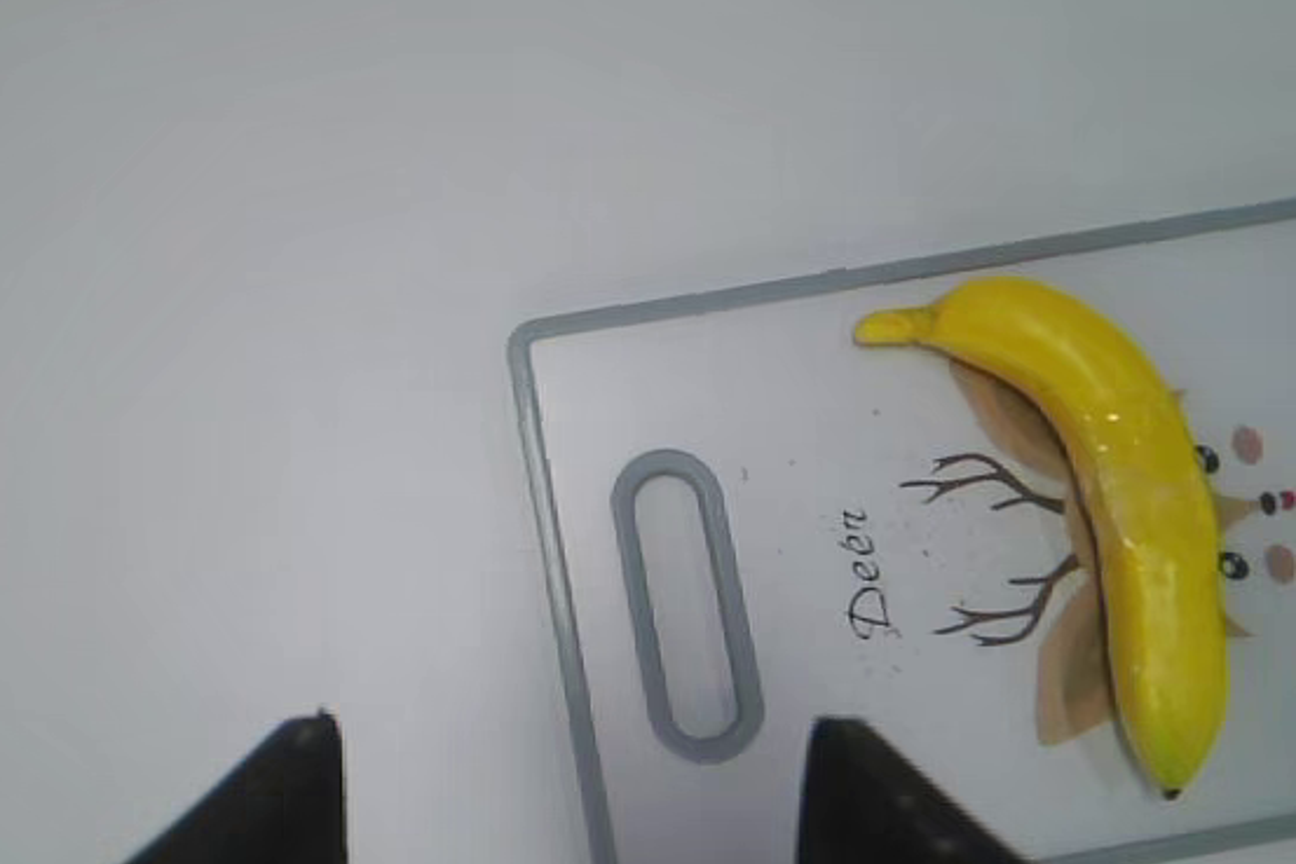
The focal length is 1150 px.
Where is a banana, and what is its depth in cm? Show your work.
Position in the image: (1018, 328)
Opposite edges: (960, 285), (1226, 682)
Size in the image = √((1226 - 960)² + (682 - 285)²) = 478 px
Actual size ≈ 15.8 cm
Depth = focal length × actual size / size in the image = 1150 × 15.8 / 478 = 38.0 cm
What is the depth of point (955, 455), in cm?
42.0
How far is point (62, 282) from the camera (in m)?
0.43
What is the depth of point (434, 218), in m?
0.44
